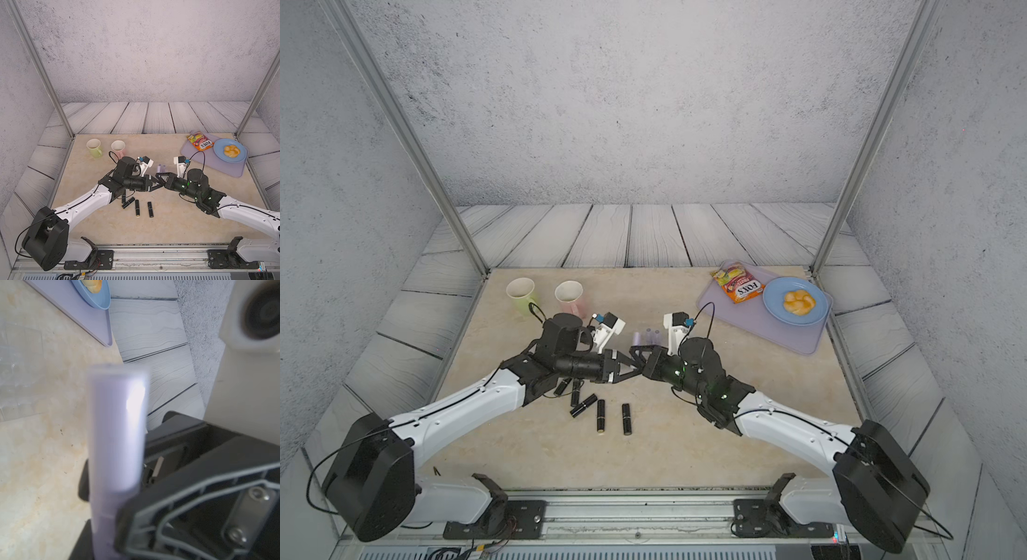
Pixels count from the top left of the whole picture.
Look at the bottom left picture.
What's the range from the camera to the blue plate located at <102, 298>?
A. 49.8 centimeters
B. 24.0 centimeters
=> A
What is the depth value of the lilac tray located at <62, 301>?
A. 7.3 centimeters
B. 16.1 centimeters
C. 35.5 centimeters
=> C
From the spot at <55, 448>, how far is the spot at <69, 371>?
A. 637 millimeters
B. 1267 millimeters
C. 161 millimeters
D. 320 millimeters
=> C
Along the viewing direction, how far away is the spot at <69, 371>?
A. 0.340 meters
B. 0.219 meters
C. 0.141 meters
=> A
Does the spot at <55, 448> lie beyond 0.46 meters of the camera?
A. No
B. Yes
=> A
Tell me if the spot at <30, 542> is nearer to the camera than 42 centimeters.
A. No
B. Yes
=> B
